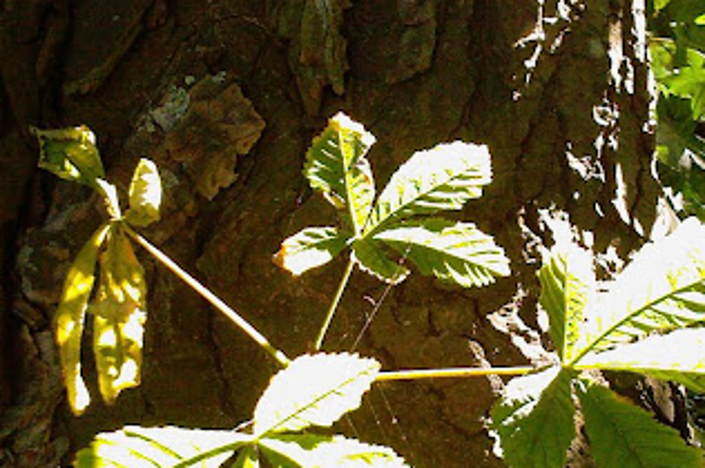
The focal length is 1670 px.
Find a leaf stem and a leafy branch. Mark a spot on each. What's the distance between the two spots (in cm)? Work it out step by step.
Leaf stem: pixel (210, 299), depth: about 63.9 cm
Leafy branch: pixel (333, 384), depth: about 60.5 cm
Difference across the image: about 5.8 cm
Depth difference = 63.9 - 60.5 = 3.4 cm
Total distance = sqrt(difference across the image^2 + depth difference^2) = sqrt(5.8^2 + 3.4^2) = 6.7 cm
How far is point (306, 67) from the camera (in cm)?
76.8
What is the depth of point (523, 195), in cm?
79.0
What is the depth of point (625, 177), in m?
0.842
